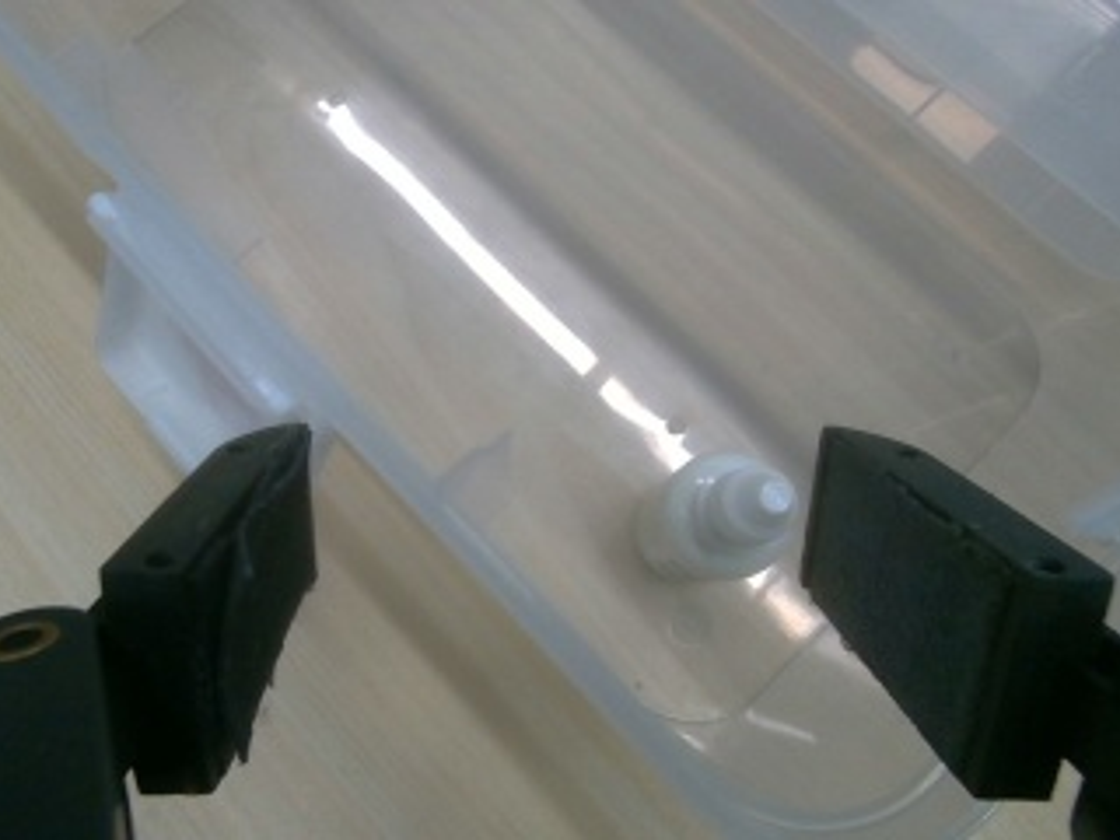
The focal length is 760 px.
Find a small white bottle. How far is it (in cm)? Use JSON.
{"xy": [715, 523], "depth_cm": 16.3}
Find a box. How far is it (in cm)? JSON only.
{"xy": [575, 243], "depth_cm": 25.2}
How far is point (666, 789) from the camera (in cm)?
21.5
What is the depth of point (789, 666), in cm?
22.1
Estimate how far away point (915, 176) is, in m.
0.253
